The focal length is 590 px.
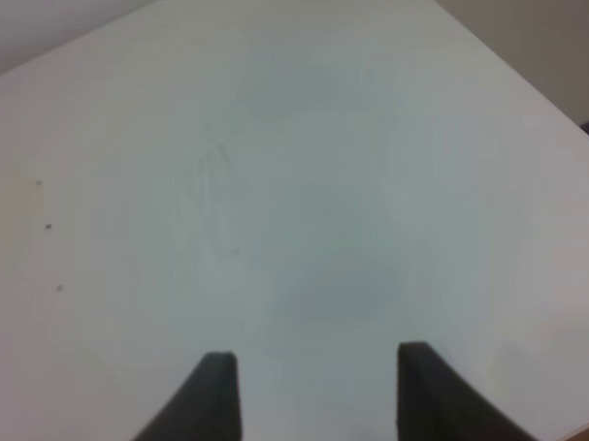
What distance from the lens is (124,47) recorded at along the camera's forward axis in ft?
2.154

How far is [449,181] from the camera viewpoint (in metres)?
0.448

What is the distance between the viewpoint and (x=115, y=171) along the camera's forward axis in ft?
1.773

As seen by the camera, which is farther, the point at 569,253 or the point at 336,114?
the point at 336,114

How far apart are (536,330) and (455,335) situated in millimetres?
48

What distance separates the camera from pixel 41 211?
1.739 ft

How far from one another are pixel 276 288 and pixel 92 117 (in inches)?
11.55

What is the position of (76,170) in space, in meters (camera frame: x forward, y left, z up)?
(0.553, 0.203, 0.047)

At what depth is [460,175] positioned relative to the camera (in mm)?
449

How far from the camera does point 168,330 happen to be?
429 mm

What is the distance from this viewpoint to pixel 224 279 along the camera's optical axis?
0.443m

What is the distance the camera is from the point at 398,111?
50.3cm

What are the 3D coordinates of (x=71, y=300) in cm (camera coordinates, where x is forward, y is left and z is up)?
(46.4, 17.4, -6.3)

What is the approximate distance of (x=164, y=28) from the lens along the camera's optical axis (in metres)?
0.660

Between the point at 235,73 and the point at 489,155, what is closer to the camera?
the point at 489,155

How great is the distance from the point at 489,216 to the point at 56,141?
0.412 m

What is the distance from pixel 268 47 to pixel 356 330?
32.6 centimetres

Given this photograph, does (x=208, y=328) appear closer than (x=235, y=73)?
Yes

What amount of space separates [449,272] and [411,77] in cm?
20.3

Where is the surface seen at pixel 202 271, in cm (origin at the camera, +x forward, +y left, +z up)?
(45.2, 7.0, -3.9)

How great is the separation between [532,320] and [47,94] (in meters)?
0.527
